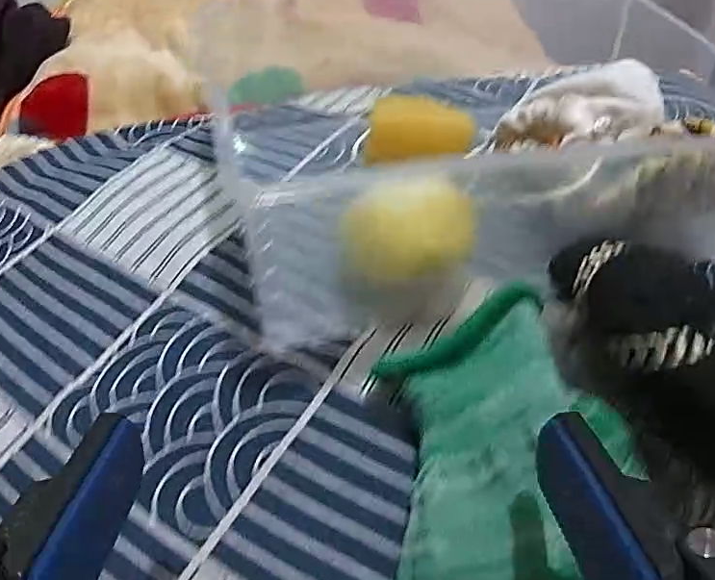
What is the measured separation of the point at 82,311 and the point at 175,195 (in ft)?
0.243

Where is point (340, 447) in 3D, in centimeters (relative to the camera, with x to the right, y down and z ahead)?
(-0.5, 4.9, 18.0)

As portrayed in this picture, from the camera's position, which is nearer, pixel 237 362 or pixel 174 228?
pixel 237 362

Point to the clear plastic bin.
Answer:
(703, 54)

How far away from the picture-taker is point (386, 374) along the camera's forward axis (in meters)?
0.179

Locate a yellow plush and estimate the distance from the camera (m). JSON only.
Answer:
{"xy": [406, 226], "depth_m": 0.173}

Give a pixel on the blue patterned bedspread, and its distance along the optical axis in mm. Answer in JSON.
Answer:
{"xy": [165, 374], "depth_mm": 194}

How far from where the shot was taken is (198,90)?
0.592 meters

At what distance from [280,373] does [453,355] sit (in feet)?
0.197

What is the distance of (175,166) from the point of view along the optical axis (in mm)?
276

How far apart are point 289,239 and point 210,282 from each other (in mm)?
71

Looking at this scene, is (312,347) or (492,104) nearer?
(312,347)

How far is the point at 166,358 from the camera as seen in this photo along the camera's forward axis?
0.199m

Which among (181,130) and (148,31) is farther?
(148,31)

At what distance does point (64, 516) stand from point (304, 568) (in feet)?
0.302

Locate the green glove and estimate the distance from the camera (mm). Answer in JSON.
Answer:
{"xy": [487, 511], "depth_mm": 137}

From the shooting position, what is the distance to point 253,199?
151 mm

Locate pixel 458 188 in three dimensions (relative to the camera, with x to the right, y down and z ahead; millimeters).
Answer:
(29, -29, 166)

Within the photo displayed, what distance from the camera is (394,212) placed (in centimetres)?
16.7

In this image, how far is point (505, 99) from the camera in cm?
33.7

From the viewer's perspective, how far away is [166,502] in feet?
0.540
